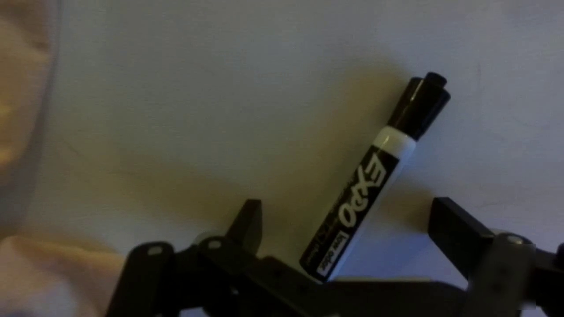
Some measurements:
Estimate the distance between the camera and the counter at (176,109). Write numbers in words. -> one hundred forty-six millimetres
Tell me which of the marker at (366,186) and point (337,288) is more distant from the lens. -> the marker at (366,186)
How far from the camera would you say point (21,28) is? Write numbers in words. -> one hundred thirty-five millimetres
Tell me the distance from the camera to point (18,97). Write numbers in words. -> one hundred forty millimetres
